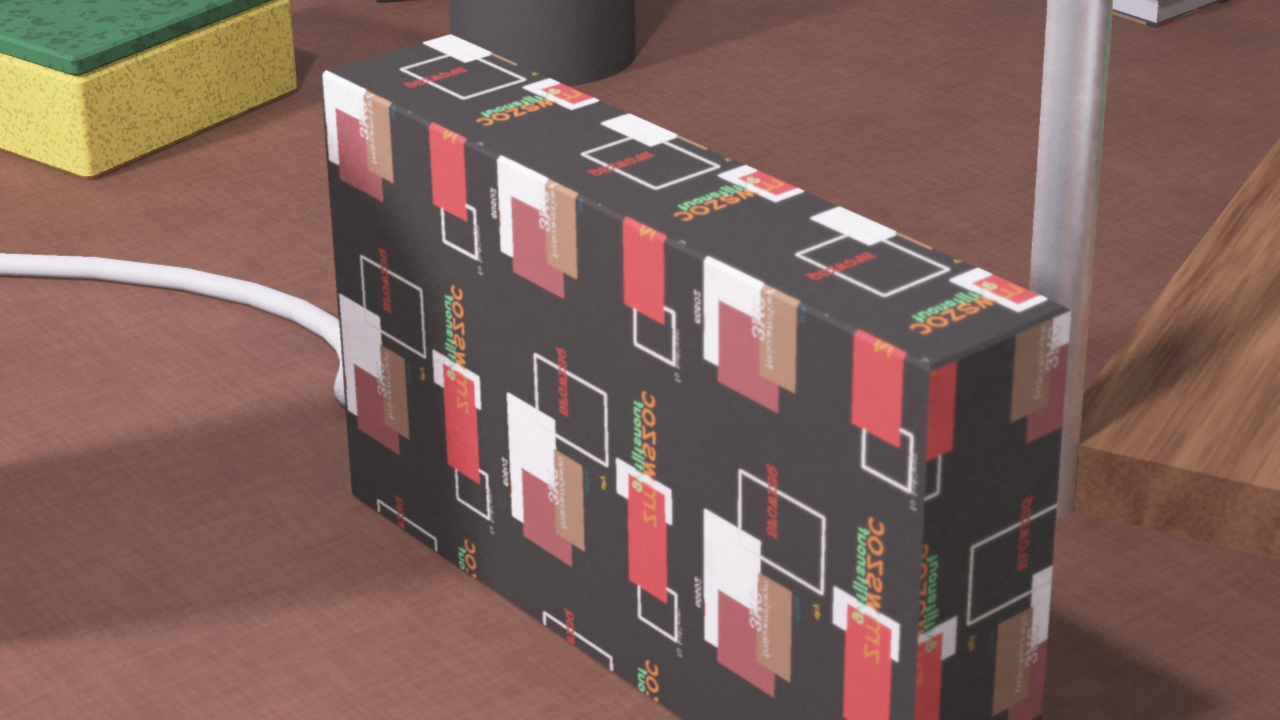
Give me the depth of the box seen at (x=690, y=402). Use m. Round it. Answer: 0.47 metres.
Which object has the greater depth, the spot at (x=1153, y=555) or the spot at (x=1222, y=275)? Answer: The spot at (x=1222, y=275).
I want to know how far the box seen at (x=690, y=402) is from the spot at (x=488, y=221). Use m. Round it. Answer: 0.06 metres.
How far away does the spot at (x=241, y=33) sit from the point where this was shot in m? Round it. Answer: 0.78 metres.
What's the z-distance of the spot at (x=221, y=331) from the camera in m? Round it. Answer: 0.66 metres.
What distance separates the spot at (x=488, y=221) from the camera in m? Round it. Answer: 0.51 metres.
If you measured straight from the spot at (x=1153, y=555) to the spot at (x=77, y=424) with a ruler, what would you get in m? Round it. Answer: 0.26 metres.
Let me know the depth of the spot at (x=337, y=339). Use m. Round it. Answer: 0.65 metres.
